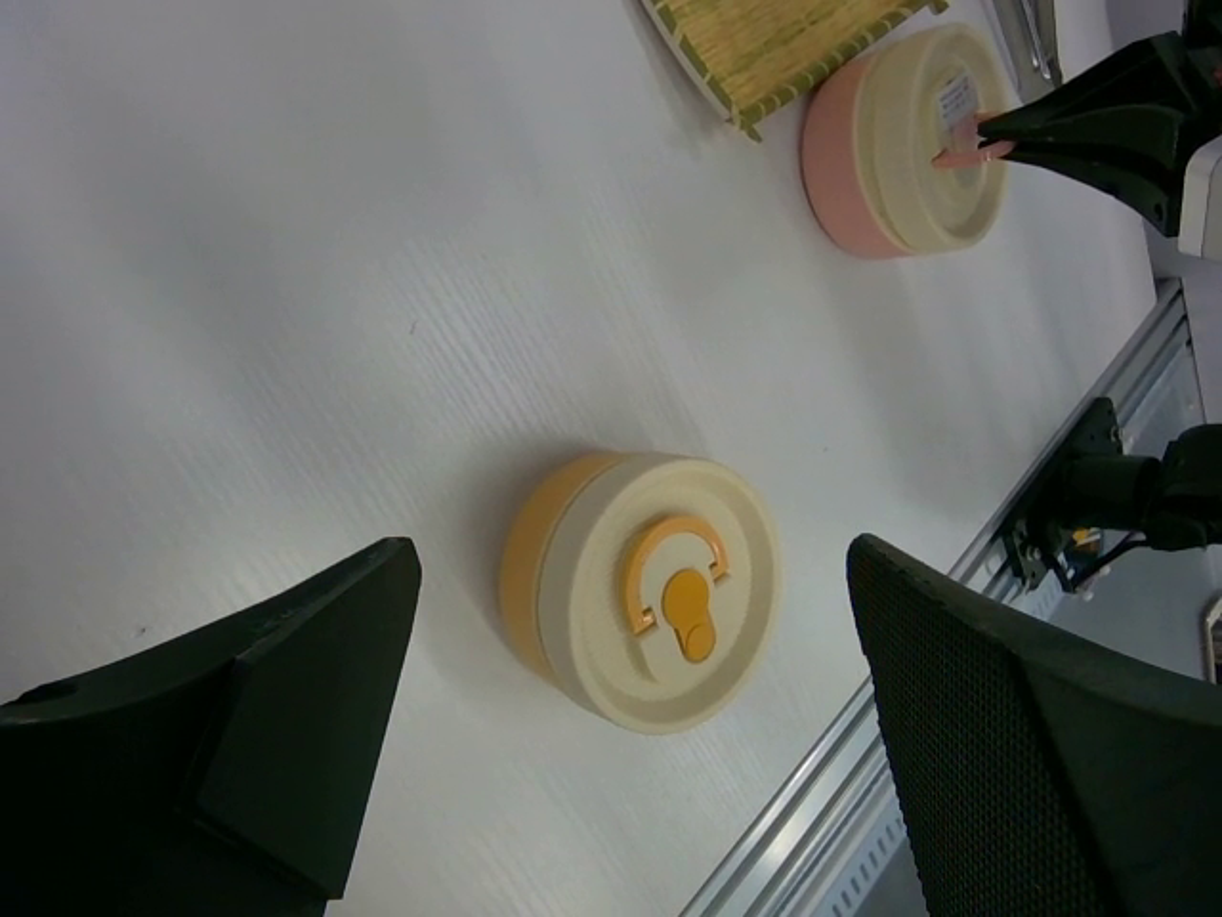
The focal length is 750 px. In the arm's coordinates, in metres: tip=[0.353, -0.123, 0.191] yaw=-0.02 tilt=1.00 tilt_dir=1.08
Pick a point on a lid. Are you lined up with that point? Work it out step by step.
Lid: pixel (659, 583)
Spot straight below the gripper: (375, 502)
Error right in the image ≈ 0.097 m
Error up in the image ≈ -0.033 m
Image right, in the arm's axes = (cos(yaw), sin(yaw)) = (cos(-0.02), sin(-0.02)) = (1.000, -0.020)
Image up, in the arm's axes = (-sin(yaw), cos(yaw)) = (0.020, 1.000)
Move = error right · image right + error up · image up = 0.097 · (1.000, -0.020) + (-0.033) · (0.020, 1.000) = (0.096, -0.035) m
Goal = tip + move = (0.353, -0.123) + (0.096, -0.035) = (0.449, -0.158) m
Length of the move = √(0.096² + (-0.035)²) = 0.102 m
Lined up (within 0.02 m)? 0.102 ≥ 0.02, so no
